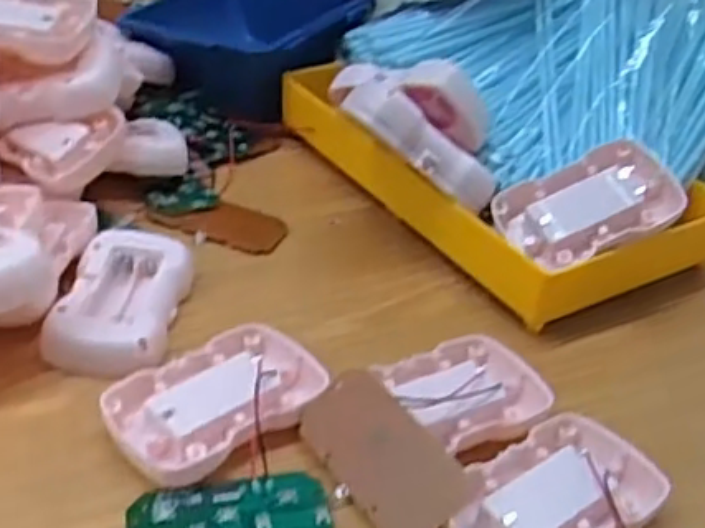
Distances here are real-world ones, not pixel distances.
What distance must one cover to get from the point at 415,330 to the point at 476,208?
7.4 centimetres

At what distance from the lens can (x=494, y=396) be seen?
1.341 feet

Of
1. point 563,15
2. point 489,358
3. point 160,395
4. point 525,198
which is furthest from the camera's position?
point 563,15

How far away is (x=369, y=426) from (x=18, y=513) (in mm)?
135

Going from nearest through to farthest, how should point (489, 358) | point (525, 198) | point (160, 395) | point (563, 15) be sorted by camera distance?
1. point (160, 395)
2. point (489, 358)
3. point (525, 198)
4. point (563, 15)

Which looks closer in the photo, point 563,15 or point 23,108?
point 23,108

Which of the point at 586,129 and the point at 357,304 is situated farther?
the point at 586,129

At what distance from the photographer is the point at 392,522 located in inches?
13.86

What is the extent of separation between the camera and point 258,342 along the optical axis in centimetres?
42.3

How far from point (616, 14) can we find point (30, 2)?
33.1 centimetres

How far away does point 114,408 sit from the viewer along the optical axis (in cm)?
37.7

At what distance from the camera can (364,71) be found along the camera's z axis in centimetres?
51.7

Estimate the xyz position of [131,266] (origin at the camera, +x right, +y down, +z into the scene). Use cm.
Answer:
(-10.8, 0.1, 45.9)

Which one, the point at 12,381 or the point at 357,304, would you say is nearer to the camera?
the point at 12,381

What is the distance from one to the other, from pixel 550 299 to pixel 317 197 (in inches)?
6.40

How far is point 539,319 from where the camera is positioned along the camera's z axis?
0.457 meters

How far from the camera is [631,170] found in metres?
0.485

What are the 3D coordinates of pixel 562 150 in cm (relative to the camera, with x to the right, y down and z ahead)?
(11.4, -6.1, 51.5)

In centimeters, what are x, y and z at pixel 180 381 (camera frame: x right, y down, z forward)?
(-7.2, 5.0, 39.5)

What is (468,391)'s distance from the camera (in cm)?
40.5

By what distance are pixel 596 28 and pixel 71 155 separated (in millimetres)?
305

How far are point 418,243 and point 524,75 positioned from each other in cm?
12.2

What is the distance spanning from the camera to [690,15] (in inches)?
22.03
